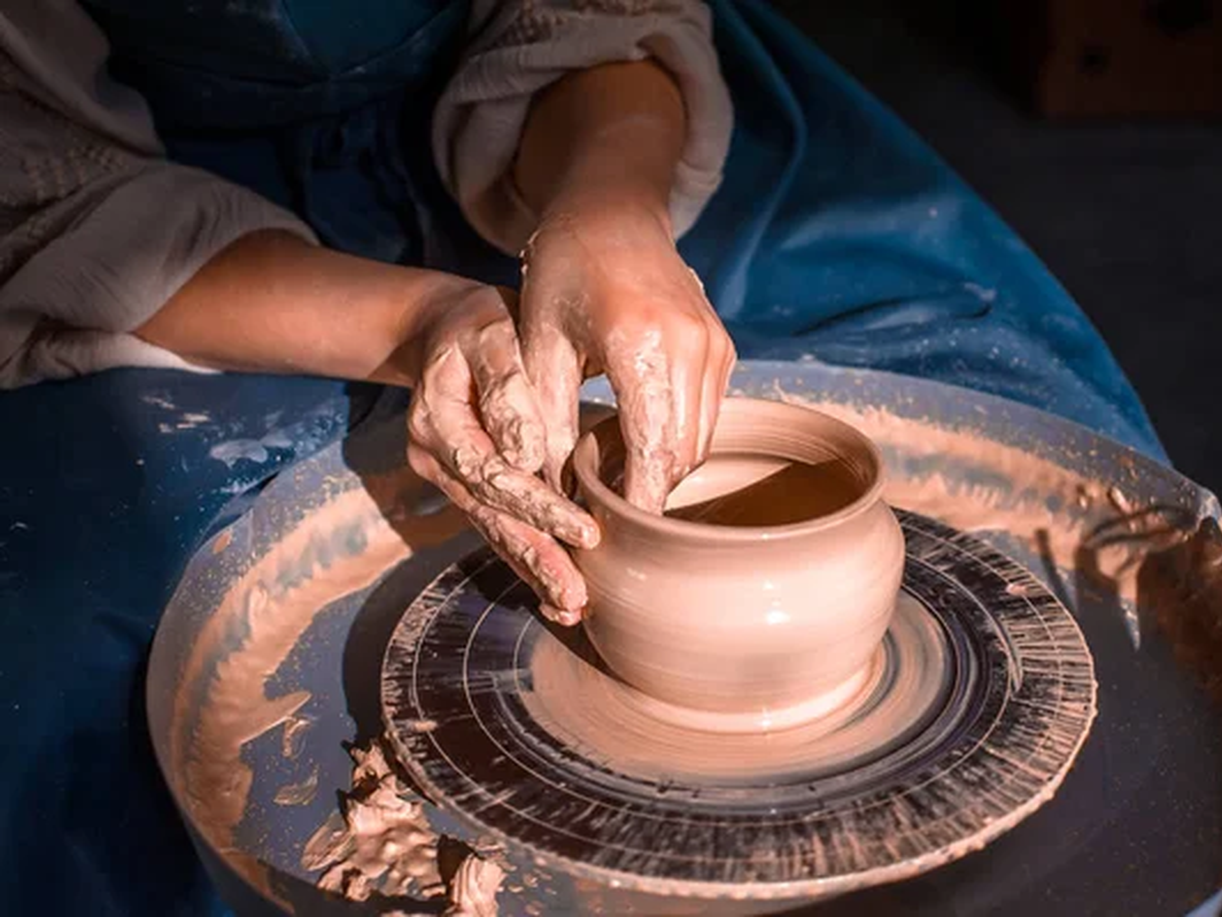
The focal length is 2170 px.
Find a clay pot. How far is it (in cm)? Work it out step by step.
Position in the image: (745, 571)
Edges: (621, 676), (878, 456)
Apparent span = √((878 − 621)² + (676 − 456)²) = 338 px
True span ≈ 14.0 cm
Depth = focal length × true span ÷ apparent span = 2170 × 14.0 ÷ 338 = 89.9 cm
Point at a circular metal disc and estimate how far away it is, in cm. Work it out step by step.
Position in the image: (761, 817)
Edges: (396, 748), (1085, 727)
Apparent span = √((1085 − 396)² + (748 − 727)²) = 689 px
True span ≈ 28.0 cm
Depth = focal length × true span ÷ apparent span = 2170 × 28.0 ÷ 689 = 88.2 cm
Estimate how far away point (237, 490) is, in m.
1.072
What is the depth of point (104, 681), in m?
0.947
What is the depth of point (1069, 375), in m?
1.195
